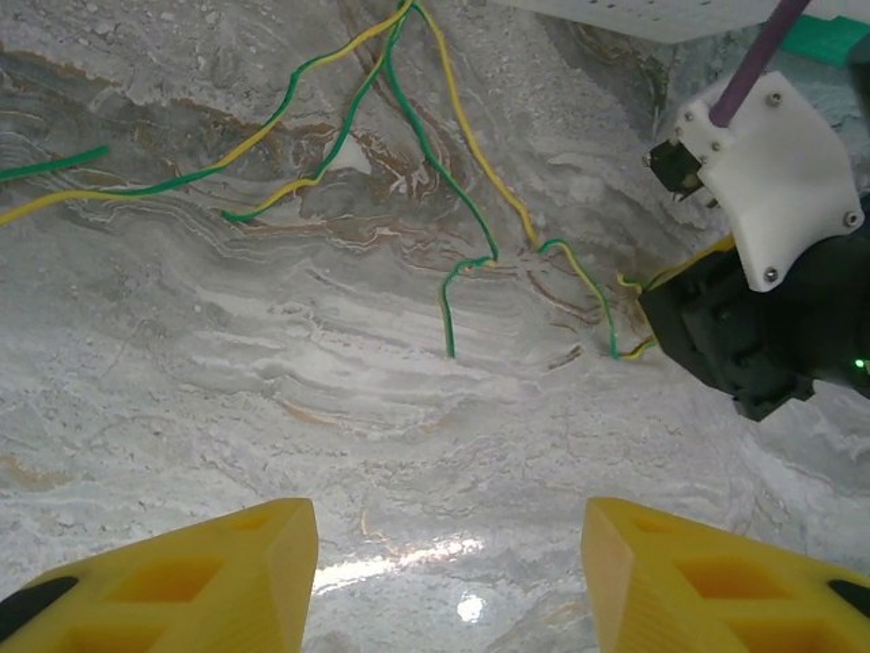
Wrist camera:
**Looking at the gripper, is the teal basket at (825, 41) off to its left or its right?**
Right

**how far should the hand go to the side and up or down to be in front of the white perforated plastic basket at (666, 21)
No need to be exact.**
Right 109 mm / up 96 mm

**Estimate the camera's range to the teal basket at (825, 41). No need to be exact.**
338 mm

**Tell me whether the teal basket at (825, 41) is above or below the gripper axis in the wrist view, and how far. No need to be exact.**
Up 91 mm

